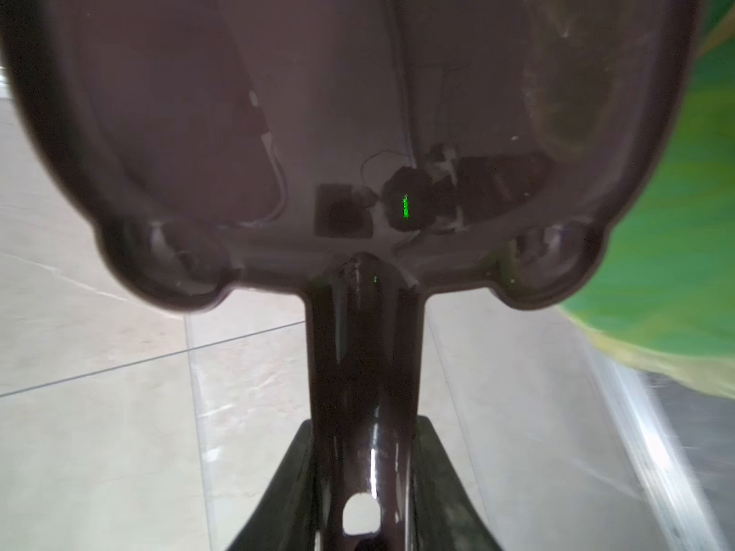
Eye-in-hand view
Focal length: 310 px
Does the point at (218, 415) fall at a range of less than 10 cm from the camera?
No.

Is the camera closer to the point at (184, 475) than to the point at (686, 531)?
Yes.

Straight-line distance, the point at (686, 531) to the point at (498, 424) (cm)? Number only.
21.2

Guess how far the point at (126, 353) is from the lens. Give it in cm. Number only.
27.3

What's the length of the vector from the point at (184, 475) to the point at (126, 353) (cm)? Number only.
11.0

